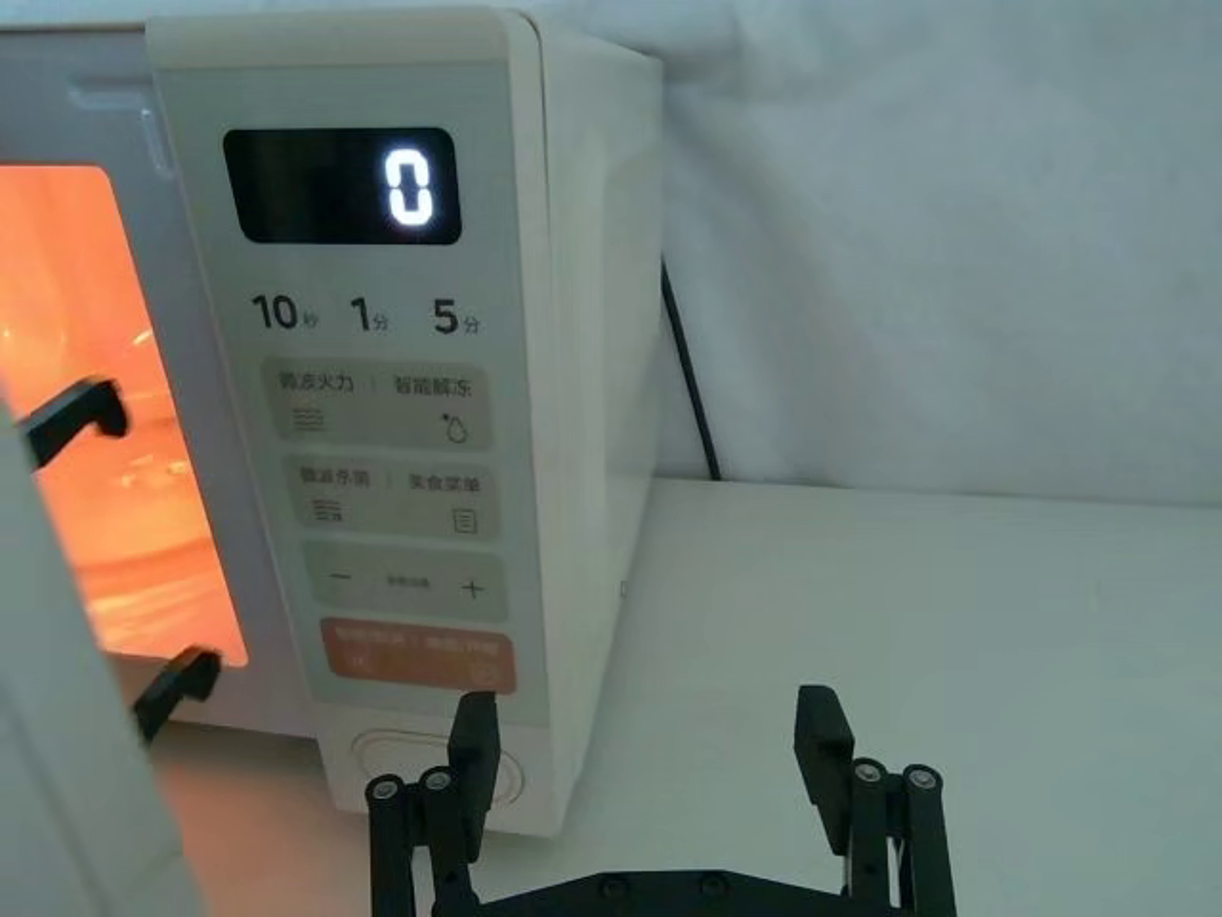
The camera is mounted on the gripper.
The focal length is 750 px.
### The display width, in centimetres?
2.3

